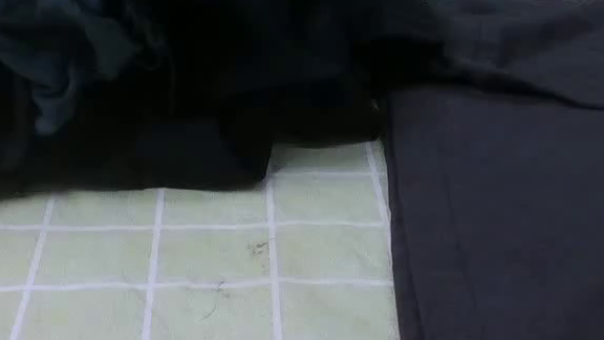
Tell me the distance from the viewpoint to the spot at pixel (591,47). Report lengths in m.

Roughly 0.521 m.

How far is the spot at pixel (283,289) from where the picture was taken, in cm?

Roughly 35.5 cm.

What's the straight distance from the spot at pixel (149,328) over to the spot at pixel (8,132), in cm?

It comes to 8.7 cm.

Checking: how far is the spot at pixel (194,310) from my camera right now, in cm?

The depth is 34.2 cm.

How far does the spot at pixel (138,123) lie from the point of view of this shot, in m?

Depth: 0.392 m.

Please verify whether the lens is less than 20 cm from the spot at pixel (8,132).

nope

